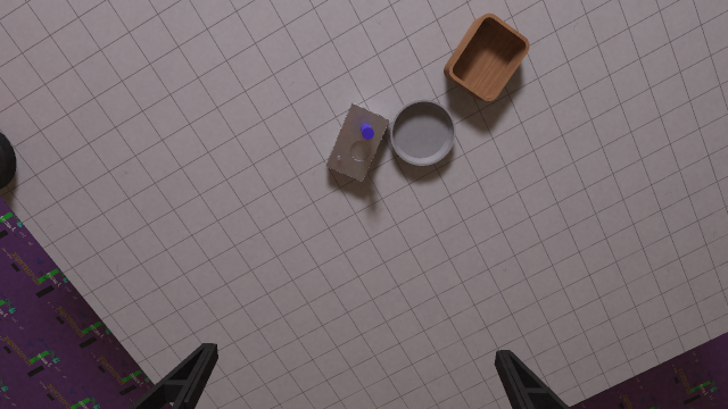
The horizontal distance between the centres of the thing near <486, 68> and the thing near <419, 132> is 11.3 cm.
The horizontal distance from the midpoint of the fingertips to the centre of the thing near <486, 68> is 20.8 cm.
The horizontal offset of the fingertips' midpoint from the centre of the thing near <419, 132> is 10.0 cm.
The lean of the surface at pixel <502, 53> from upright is 90°.
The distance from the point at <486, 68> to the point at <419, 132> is 11.1 cm.
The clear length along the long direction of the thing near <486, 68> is 7.4 cm.
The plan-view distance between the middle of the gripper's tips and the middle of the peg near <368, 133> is 5.1 cm.
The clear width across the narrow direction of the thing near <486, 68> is 6.0 cm.
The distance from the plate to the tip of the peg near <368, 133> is 5.2 cm.
